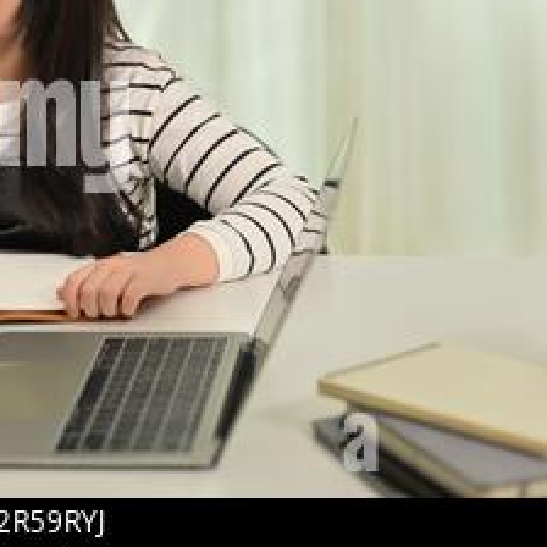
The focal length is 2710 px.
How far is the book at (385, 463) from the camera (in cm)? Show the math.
Endpoints: (313, 422), (451, 496)
True span ≈ 12.3 cm
Apparent span = sqrt((451 - 313)^2 + (496 - 422)^2) = 157 px
Depth = focal length * true span / apparent span = 2710 * 12.3 / 157 = 212.3 cm
